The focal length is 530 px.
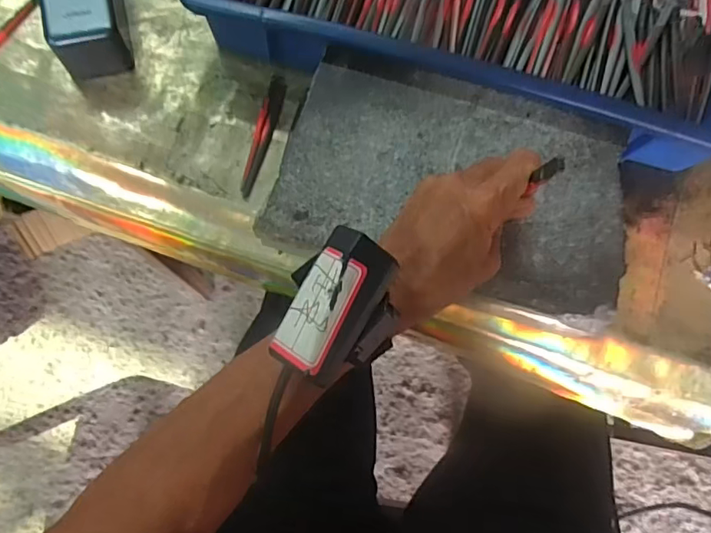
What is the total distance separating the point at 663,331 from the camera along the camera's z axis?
42.5 centimetres

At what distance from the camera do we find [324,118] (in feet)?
1.235

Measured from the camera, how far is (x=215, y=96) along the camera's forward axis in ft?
1.419

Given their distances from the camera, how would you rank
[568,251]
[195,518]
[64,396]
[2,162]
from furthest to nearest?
[64,396] > [2,162] > [568,251] > [195,518]

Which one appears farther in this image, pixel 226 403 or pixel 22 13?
pixel 22 13

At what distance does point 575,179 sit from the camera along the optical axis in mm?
386

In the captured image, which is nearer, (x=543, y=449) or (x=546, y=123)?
(x=546, y=123)

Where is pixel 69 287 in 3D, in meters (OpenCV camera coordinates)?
(-0.506, 0.038, 0.893)

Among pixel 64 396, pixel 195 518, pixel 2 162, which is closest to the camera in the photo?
pixel 195 518

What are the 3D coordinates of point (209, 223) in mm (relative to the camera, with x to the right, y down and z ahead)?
(-119, -35, 419)

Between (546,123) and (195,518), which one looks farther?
(546,123)

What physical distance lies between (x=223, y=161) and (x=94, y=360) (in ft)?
2.036

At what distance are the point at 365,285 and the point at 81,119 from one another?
1.034 ft

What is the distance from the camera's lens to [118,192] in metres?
0.413

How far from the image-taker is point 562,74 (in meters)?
0.420

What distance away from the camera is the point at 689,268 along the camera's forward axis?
440mm

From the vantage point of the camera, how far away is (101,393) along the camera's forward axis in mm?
867

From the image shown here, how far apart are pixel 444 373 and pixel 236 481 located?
0.726m

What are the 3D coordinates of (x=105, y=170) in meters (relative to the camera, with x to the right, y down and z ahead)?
(-0.202, -0.077, 0.411)

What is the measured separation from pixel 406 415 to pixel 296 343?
2.369ft

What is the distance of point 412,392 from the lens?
930mm

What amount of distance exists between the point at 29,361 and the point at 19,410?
83mm

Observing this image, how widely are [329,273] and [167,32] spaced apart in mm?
317
